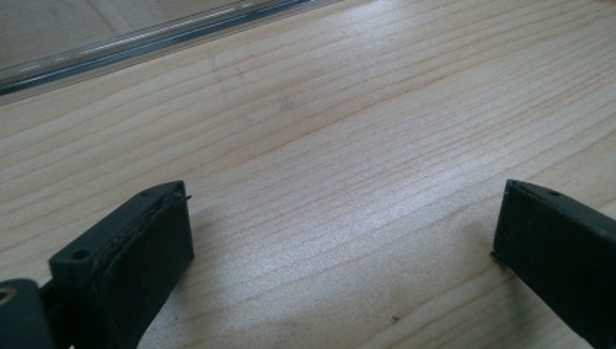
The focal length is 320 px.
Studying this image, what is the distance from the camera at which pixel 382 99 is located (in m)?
0.12

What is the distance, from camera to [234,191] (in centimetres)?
10.6

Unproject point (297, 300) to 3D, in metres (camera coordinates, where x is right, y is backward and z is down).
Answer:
(-0.003, -0.090, 0.036)

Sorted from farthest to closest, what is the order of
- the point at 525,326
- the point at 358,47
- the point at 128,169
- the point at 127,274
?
the point at 358,47 → the point at 128,169 → the point at 525,326 → the point at 127,274

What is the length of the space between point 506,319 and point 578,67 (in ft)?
0.35

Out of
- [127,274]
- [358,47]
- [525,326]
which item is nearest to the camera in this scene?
[127,274]

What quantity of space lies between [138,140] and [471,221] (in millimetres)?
118

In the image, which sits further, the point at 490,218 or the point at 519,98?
the point at 519,98

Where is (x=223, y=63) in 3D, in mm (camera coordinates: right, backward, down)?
(-35, -131, -46)

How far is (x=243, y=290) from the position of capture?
0.301 feet

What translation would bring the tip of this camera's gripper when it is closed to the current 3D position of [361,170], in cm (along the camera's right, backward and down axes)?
(0.8, 0.4, -0.8)

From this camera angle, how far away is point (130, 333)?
0.06 m

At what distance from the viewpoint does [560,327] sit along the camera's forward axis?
8.5cm

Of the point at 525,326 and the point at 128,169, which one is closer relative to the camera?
the point at 525,326

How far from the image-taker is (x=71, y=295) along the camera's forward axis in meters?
0.06

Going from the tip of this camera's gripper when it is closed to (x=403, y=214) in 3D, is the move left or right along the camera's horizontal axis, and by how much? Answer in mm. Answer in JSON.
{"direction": "right", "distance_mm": 20}

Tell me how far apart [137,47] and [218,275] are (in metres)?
0.11

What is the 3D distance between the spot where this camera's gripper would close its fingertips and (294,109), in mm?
36

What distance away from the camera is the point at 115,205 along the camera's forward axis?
104 mm

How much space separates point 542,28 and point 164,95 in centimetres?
16.5

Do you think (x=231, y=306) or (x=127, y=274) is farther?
(x=231, y=306)

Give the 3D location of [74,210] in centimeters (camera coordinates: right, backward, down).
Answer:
(-7.7, -10.3, 1.2)

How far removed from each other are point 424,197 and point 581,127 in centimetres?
6.8

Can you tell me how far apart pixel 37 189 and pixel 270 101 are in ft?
0.28

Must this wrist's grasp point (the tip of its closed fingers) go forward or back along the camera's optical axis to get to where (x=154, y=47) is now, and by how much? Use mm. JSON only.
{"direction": "forward", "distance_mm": 23}

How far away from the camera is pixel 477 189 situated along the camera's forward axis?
0.342ft

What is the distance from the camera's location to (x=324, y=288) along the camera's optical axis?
0.09m
